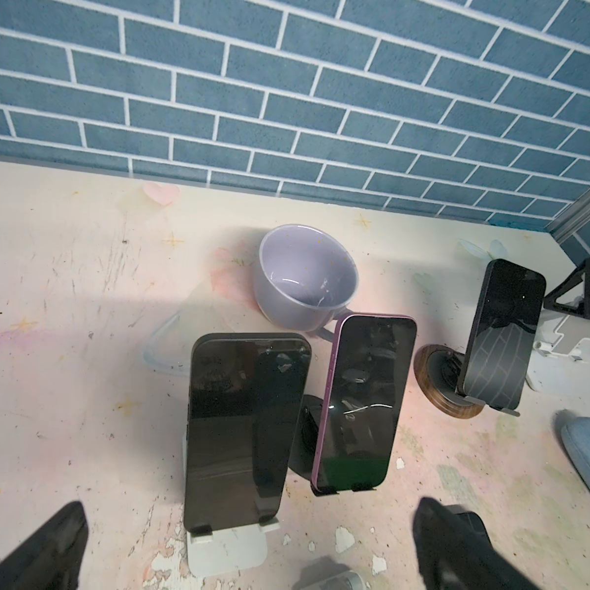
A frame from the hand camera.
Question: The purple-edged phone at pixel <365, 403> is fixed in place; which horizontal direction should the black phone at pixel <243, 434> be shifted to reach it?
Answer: right

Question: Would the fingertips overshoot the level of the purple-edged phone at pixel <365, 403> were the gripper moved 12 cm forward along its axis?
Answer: no

